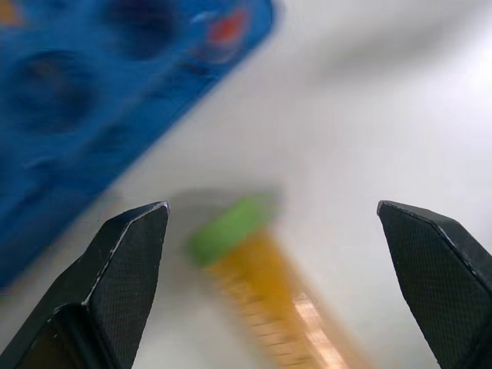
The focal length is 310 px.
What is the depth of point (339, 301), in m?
0.13
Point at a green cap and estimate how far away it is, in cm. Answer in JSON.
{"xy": [231, 226], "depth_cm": 10.9}
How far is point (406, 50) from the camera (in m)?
0.16
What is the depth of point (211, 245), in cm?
10.9
